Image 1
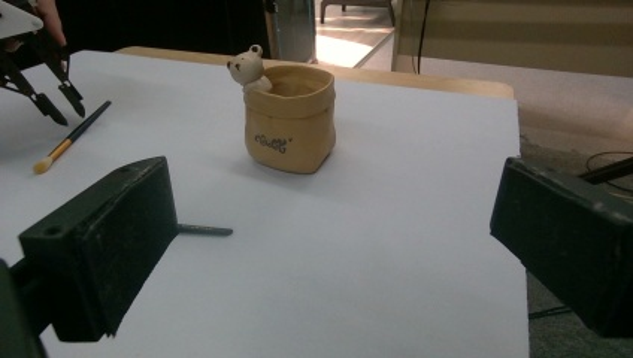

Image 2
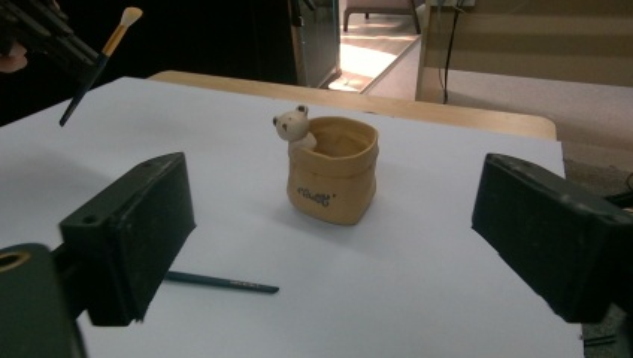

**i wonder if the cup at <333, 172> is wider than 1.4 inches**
yes

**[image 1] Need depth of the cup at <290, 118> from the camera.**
About 10.3 inches from the camera.

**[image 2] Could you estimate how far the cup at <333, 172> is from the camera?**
Looks like 10.3 inches.

